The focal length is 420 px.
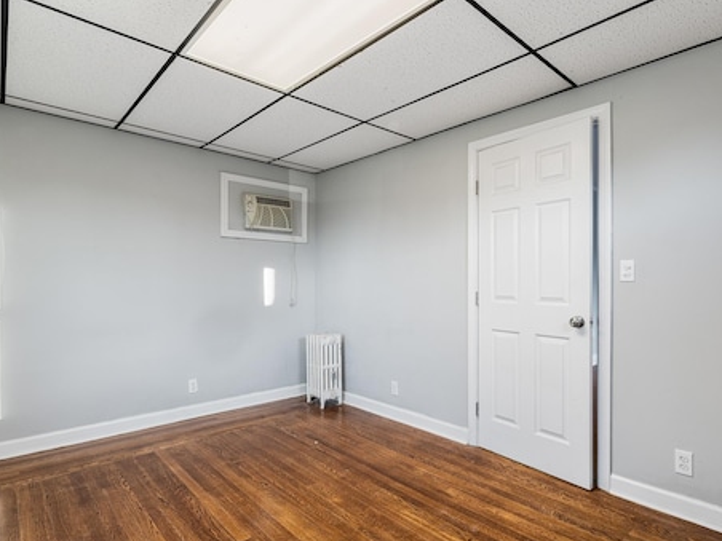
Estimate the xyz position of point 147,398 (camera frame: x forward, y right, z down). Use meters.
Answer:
(3.52, -1.76, 1.07)

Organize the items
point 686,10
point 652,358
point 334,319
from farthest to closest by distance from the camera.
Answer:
point 334,319 > point 652,358 > point 686,10

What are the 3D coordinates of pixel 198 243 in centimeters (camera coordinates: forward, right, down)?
(383, -145, -24)

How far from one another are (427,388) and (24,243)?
3162mm

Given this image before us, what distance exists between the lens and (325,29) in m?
2.13

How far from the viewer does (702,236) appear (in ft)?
6.71

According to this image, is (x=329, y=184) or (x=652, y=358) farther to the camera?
(x=329, y=184)

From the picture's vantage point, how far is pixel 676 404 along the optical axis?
2.11 m

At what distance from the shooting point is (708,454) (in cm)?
200

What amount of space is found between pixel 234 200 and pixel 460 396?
2.72 meters

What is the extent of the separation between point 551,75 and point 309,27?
4.60 feet

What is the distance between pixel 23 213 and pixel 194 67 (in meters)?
1.73

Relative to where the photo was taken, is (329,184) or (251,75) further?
(329,184)

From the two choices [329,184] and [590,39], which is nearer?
[590,39]

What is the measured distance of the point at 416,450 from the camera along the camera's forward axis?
9.83 ft

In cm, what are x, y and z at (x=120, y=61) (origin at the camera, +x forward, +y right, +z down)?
(234, -129, -113)

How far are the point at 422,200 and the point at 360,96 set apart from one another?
1081mm

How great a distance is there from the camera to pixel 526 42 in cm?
209

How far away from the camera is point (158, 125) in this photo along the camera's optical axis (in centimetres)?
329

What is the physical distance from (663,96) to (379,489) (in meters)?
2.71

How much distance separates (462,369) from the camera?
316 centimetres

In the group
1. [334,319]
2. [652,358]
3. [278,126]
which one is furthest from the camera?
[334,319]

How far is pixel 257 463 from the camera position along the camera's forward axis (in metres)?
2.81
